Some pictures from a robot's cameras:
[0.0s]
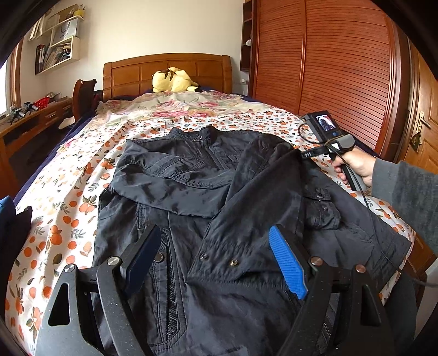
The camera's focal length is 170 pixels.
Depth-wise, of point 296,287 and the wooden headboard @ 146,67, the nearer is point 296,287.
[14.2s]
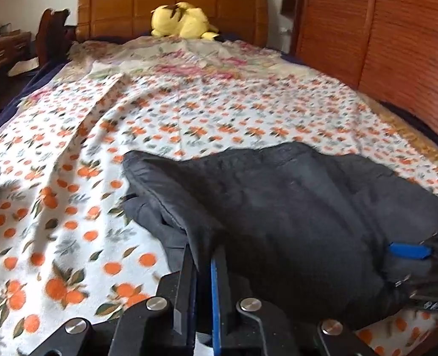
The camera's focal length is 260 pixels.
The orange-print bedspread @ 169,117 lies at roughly 24.5 inches from the camera.
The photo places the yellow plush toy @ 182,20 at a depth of 58.4 inches.
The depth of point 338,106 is 32.7 inches.
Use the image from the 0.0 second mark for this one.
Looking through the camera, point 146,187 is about 11.8 inches away.
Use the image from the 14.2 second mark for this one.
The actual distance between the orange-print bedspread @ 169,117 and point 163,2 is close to 58.2 inches.
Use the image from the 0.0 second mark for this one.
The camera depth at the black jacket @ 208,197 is 11.6 inches.
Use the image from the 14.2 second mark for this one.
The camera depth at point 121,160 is 17.4 inches.
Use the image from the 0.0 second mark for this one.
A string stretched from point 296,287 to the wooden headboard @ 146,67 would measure 76.6 inches.
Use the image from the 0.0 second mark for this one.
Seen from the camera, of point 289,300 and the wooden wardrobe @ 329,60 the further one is the wooden wardrobe @ 329,60.
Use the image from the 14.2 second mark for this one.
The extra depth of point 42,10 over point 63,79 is 17.8 inches.
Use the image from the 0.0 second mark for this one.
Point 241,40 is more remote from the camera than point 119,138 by 36.4 inches.
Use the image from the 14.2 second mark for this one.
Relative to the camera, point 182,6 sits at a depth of 56.4 inches.
